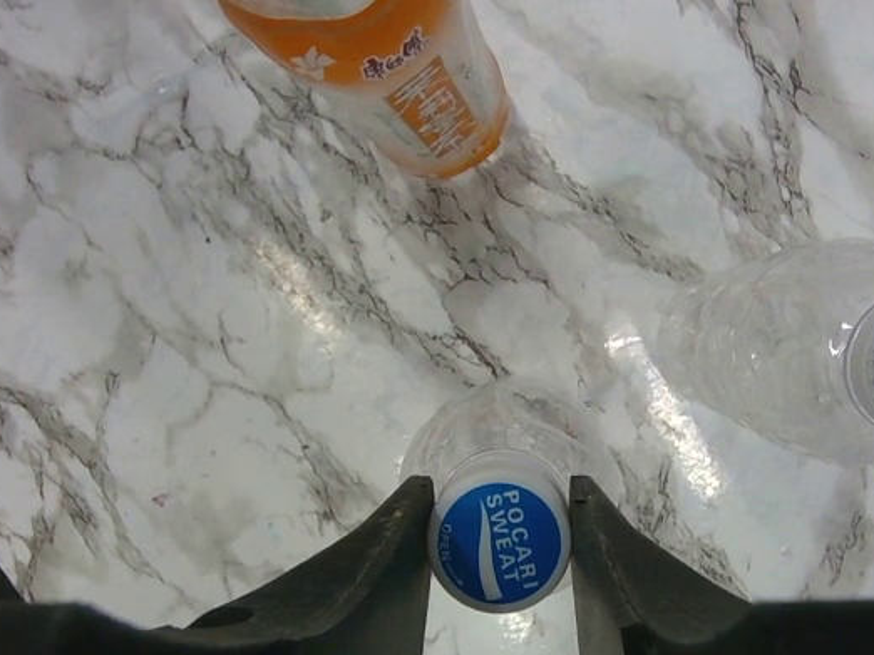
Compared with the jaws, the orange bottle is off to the left.
